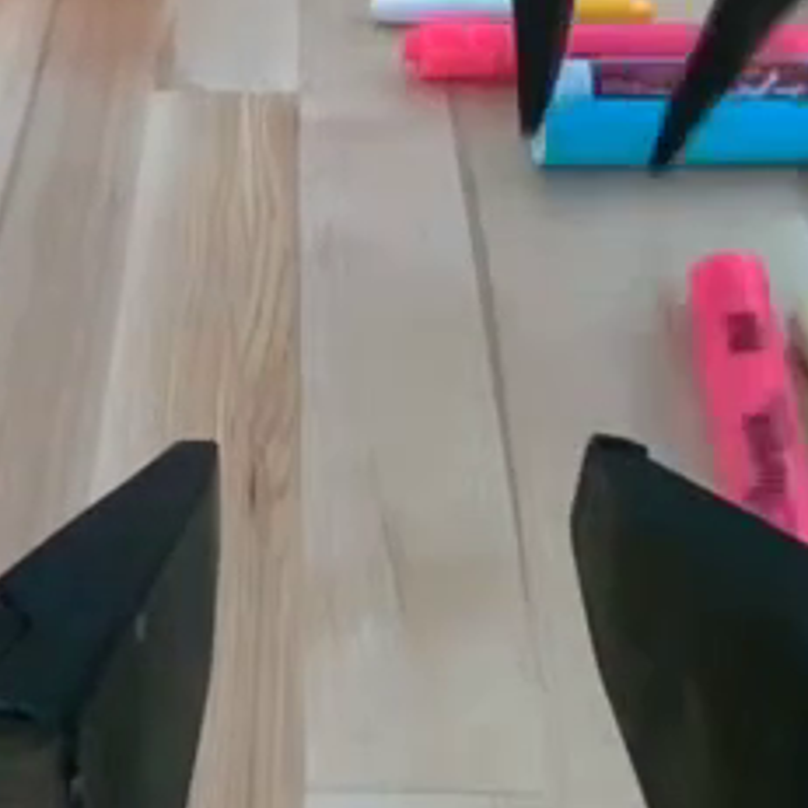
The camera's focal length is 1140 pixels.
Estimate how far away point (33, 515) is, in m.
0.23
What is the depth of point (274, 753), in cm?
19.8
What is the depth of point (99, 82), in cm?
33.3
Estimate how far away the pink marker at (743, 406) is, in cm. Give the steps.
True span ≈ 1.8 cm
Edges: (705, 414), (795, 396)
Span in the image = √((795 - 705)² + (414 - 396)²) = 92 px
Depth = focal length × true span / span in the image = 1140 × 1.8 / 92 = 22.3 cm
